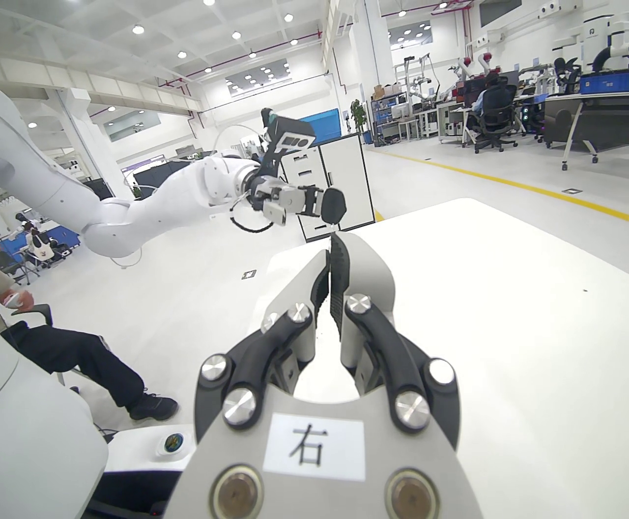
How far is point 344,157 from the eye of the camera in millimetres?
1887

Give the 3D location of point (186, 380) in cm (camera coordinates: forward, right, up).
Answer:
(126.6, -73.6, -76.2)

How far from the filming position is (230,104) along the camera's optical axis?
5.621 m

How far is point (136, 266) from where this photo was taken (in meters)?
3.216

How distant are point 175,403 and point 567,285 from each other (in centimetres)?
153.4

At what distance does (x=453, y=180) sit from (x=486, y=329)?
2.926 meters

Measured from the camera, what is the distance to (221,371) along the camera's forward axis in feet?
0.229

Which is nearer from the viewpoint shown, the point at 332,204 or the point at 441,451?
the point at 441,451

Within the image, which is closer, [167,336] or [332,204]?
[332,204]

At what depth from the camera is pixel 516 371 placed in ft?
0.766

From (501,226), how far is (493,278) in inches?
6.65

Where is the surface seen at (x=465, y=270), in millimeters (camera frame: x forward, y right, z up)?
(391, 248, -42)

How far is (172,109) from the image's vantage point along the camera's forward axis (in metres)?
5.409

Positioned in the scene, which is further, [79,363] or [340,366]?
[79,363]

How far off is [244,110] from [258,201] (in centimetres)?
642.7

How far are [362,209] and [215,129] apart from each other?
5422 mm

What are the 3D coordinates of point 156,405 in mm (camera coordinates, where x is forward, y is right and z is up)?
(1075, -792, -788)

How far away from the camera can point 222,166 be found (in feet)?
1.362

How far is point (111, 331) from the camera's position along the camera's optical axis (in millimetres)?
1949

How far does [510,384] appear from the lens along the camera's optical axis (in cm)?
22.5

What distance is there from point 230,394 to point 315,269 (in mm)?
60

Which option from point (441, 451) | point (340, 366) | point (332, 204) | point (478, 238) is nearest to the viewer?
point (441, 451)

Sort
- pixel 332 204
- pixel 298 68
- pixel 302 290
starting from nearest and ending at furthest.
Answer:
pixel 302 290 < pixel 332 204 < pixel 298 68
